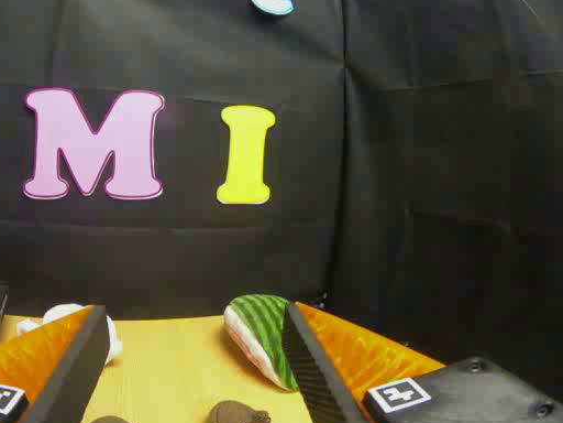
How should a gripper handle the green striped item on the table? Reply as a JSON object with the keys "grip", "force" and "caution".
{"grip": "close the fingers around its opposite sides", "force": "gentle, since it looks soft", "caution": "the right finger partly overlaps it in view, so line up before closing"}
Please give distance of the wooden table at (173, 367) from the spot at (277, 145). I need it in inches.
30.7 inches
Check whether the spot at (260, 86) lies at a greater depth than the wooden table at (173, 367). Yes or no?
yes
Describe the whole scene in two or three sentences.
A gripper with orange and dark fingers reaches over a light wooden surface holding a few plush-looking items, including a green striped one, a white one and a brown one. Behind it hangs a creased black cloth with a pink letter M and a yellow letter I on it.
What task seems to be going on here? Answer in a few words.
Probably picking up soft toys
